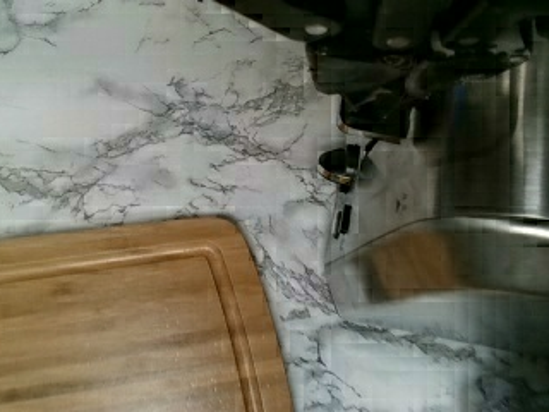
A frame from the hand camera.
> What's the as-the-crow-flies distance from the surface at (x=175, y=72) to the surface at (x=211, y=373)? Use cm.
19.4 centimetres
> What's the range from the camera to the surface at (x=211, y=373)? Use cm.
29.5 centimetres
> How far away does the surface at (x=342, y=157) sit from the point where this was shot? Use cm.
28.9 centimetres
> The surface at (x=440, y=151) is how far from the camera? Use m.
0.184 metres
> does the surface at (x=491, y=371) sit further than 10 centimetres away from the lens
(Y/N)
Y
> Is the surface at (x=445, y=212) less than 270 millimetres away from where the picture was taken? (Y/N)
Y
